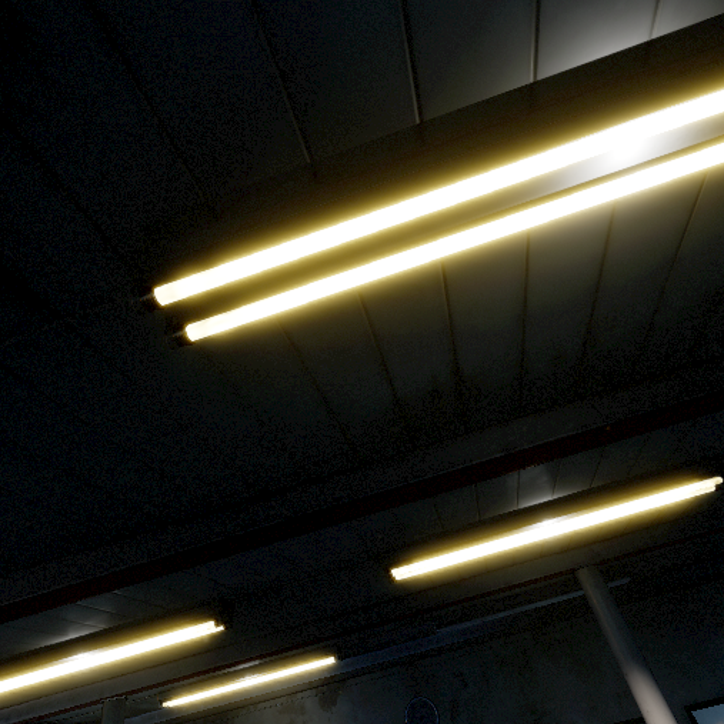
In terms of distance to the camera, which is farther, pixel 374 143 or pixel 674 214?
pixel 674 214

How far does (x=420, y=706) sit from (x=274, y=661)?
288 cm

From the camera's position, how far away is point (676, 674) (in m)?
7.72

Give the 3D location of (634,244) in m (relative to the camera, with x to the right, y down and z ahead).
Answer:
(1.09, -0.47, 1.85)

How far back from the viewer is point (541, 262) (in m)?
1.81

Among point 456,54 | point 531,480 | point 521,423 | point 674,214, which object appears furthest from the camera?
point 531,480

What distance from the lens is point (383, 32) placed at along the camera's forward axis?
1.10 metres

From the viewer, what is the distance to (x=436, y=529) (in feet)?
13.3

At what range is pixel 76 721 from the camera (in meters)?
8.18

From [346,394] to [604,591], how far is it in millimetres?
4830

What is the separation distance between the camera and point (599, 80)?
130 centimetres

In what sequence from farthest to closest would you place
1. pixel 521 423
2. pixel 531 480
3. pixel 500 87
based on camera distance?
pixel 531 480
pixel 521 423
pixel 500 87

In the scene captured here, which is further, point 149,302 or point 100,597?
point 100,597

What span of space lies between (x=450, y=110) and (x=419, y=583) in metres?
5.30

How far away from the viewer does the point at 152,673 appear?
19.4 ft

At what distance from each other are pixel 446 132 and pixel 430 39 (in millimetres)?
249

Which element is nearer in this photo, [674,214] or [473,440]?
[674,214]

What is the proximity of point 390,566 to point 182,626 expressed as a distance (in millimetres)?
2066

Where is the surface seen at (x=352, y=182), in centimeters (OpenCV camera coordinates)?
(-3, -53, 132)

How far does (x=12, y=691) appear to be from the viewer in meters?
5.53

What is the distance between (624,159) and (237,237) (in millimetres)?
1187

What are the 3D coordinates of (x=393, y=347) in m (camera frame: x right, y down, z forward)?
(0.14, -0.07, 2.03)

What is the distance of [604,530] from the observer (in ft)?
17.3
